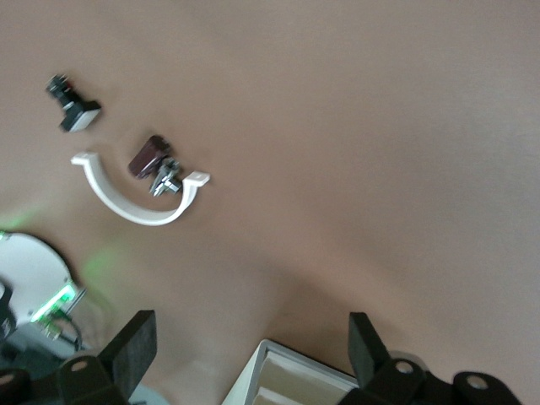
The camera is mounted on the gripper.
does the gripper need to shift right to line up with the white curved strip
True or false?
false
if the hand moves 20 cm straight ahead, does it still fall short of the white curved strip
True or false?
true
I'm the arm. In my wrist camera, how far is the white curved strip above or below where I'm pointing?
3 cm up
